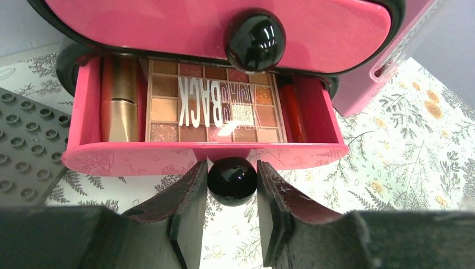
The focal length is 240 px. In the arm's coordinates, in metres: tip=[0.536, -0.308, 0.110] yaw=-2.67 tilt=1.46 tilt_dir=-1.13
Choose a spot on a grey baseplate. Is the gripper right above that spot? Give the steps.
Grey baseplate: pixel (22, 145)
Spot straight below the gripper: (235, 167)
Gap right in the picture ≈ -0.155 m
Gap up in the picture ≈ 0.033 m
Picture right, in the arm's axes = (cos(yaw), sin(yaw)) = (cos(-2.67), sin(-2.67)) = (-0.891, -0.454)
Picture up, in the arm's axes = (-sin(yaw), cos(yaw)) = (0.454, -0.891)
Move = gap right × picture right + gap up × picture up = -0.155 × (-0.891, -0.454) + 0.033 × (0.454, -0.891) = (0.153, 0.041) m
Target = tip + move = (0.536, -0.308) + (0.153, 0.041) = (0.689, -0.267) m
Length of the move = √(0.153² + 0.041²) = 0.158 m
Lined up (within 0.02 m)? 0.158 ≥ 0.02, so no
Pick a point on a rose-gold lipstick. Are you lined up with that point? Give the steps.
Rose-gold lipstick: pixel (119, 107)
Spot straight below the gripper: (235, 167)
Gap right in the picture ≈ -0.074 m
Gap up in the picture ≈ 0.027 m
Picture right, in the arm's axes = (cos(yaw), sin(yaw)) = (cos(-2.67), sin(-2.67)) = (-0.891, -0.454)
Picture up, in the arm's axes = (-sin(yaw), cos(yaw)) = (0.454, -0.891)
Move = gap right × picture right + gap up × picture up = -0.074 × (-0.891, -0.454) + 0.027 × (0.454, -0.891) = (0.078, 0.010) m
Target = tip + move = (0.536, -0.308) + (0.078, 0.010) = (0.614, -0.298) m
Length of the move = √(0.078² + 0.010²) = 0.079 m
Lined up (within 0.02 m)? 0.079 ≥ 0.02, so no
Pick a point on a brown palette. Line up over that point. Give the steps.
Brown palette: pixel (215, 109)
Spot straight below the gripper: (235, 167)
Gap right in the picture ≈ -0.014 m
Gap up in the picture ≈ 0.044 m
Picture right, in the arm's axes = (cos(yaw), sin(yaw)) = (cos(-2.67), sin(-2.67)) = (-0.891, -0.454)
Picture up, in the arm's axes = (-sin(yaw), cos(yaw)) = (0.454, -0.891)
Move = gap right × picture right + gap up × picture up = -0.014 × (-0.891, -0.454) + 0.044 × (0.454, -0.891) = (0.032, -0.033) m
Target = tip + move = (0.536, -0.308) + (0.032, -0.033) = (0.568, -0.341) m
Length of the move = √(0.032² + (-0.033)²) = 0.046 m
Already lined up (within 0.02 m)? 0.046 ≥ 0.02, so no
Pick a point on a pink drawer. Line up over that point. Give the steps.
Pink drawer: pixel (140, 157)
Spot straight below the gripper: (235, 167)
Gap right in the picture ≈ -0.055 m
Gap up in the picture ≈ -0.004 m
Picture right, in the arm's axes = (cos(yaw), sin(yaw)) = (cos(-2.67), sin(-2.67)) = (-0.891, -0.454)
Picture up, in the arm's axes = (-sin(yaw), cos(yaw)) = (0.454, -0.891)
Move = gap right × picture right + gap up × picture up = -0.055 × (-0.891, -0.454) + (-0.004) × (0.454, -0.891) = (0.047, 0.029) m
Target = tip + move = (0.536, -0.308) + (0.047, 0.029) = (0.583, -0.279) m
Length of the move = √(0.047² + 0.029²) = 0.055 m
Already lined up (within 0.02 m)? 0.055 ≥ 0.02, so no
